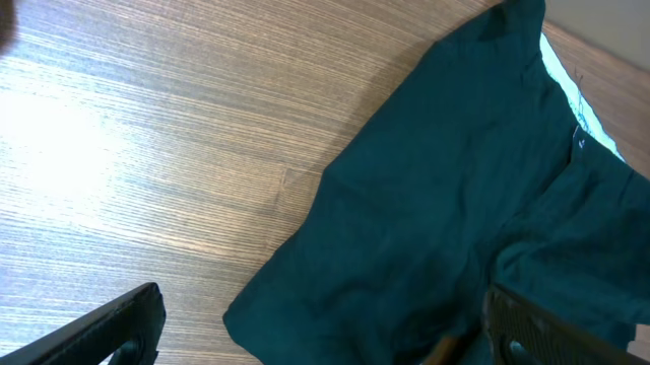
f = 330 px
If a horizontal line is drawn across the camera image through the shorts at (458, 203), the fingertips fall below it.
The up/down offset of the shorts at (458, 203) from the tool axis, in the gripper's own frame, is 11 cm down.
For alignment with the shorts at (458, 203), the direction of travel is right.
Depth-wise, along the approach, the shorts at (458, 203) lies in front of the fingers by 25 cm.
